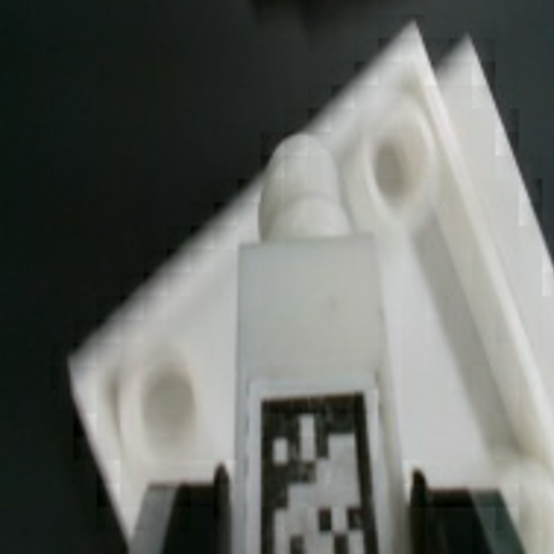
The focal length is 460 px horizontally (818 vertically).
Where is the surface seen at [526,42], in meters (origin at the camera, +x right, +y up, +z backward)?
(0.130, 0.069, -0.239)

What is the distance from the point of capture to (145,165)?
212 millimetres

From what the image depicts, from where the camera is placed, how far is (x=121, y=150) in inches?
8.30

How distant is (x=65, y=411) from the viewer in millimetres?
205

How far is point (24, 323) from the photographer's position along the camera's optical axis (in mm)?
204

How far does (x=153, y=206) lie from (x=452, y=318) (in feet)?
0.482

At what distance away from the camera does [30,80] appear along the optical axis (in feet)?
0.678

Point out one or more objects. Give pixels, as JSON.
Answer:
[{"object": "leg", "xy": [309, 326]}]

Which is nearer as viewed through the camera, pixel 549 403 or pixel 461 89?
pixel 549 403

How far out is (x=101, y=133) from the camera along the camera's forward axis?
0.210 m

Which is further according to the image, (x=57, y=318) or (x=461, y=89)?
(x=461, y=89)

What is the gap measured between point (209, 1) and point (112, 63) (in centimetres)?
4.7

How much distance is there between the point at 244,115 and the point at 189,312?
58mm

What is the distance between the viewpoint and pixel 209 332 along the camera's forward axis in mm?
213

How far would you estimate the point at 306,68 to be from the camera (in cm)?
22.3

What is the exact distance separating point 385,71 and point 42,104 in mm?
159

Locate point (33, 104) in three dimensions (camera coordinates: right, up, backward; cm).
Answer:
(-10.7, 4.3, -20.7)
